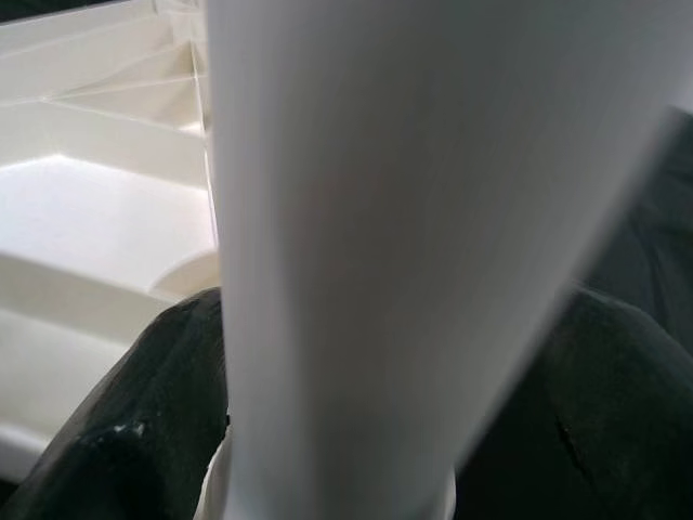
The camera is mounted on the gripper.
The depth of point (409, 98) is 2.5 in.
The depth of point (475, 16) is 2.5 in.
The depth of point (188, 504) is 2.6 in.
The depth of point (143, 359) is 2.6 in.
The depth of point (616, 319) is 2.9 in.
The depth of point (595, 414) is 2.9 in.
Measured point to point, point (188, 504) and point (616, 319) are 3.0 in apart.
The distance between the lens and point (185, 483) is 2.6 in.
